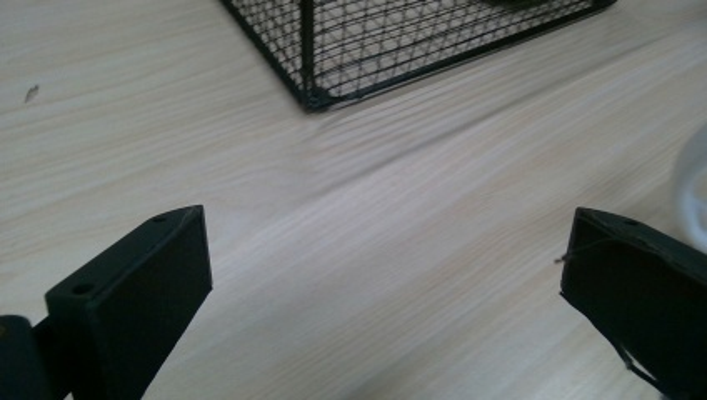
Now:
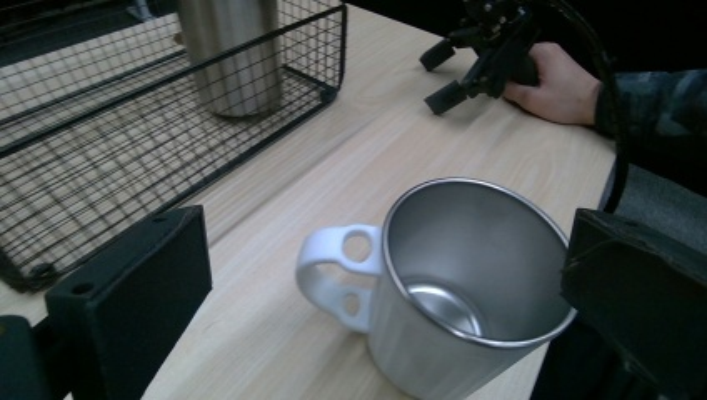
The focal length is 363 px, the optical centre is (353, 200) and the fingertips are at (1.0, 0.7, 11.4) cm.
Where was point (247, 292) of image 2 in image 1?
[529, 176]
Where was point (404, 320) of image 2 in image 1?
out of view
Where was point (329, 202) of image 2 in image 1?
[611, 114]
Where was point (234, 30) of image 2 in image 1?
out of view
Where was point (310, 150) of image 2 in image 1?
[584, 53]
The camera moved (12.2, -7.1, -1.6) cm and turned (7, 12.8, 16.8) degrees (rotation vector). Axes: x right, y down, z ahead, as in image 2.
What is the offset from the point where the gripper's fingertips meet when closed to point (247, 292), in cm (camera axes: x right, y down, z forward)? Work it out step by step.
In image 1: (529, 176)
Lens distortion: small
With the camera's turn undone = (529, 176) rotated by (-7, -12.8, -16.8) degrees = (431, 186)
Shift in x = 431 - 247 = 184 px
Pixels from centre = 431 - 353 = 78 px
Depth = (focal length * move right - pixels from centre * move ahead) / shift = (363 * 12.2 - 78 * (-1.6)) / 184 = (4428.6 - (-124.8)) / 184 = 4553.4 / 184 = 24.7 cm
Right of the camera = (x - centre x) * depth / focal length = (247 - 353) * 24.7 / 363 = -7.2 cm
Down from the camera = (y - centre y) * depth / focal length = (292 - 200) * 24.7 / 363 = 6.3 cm
From the fingertips = (right, down, depth) - fingertips = (-7.2, 6.3, 24.7) - (1.0, 0.7, 11.4) = (-8.2, 5.6, 13.3) cm
Between the fingers? no
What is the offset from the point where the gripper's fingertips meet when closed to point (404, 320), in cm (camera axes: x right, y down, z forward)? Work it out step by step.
In image 1: out of view, so can't triangulate
Depth ≈ 15.4 cm
Right of the camera = (x - centre x) * depth / focal length = (404 - 353) * 15.4 / 363 = 2.2 cm
Down from the camera = (y - centre y) * depth / focal length = (320 - 200) * 15.4 / 363 = 5.1 cm
From the fingertips = (right, down, depth) - fingertips = (2.2, 5.1, 15.4) - (1.0, 0.7, 11.4) = (1.2, 4.4, 4.0) cm
Between the fingers? no
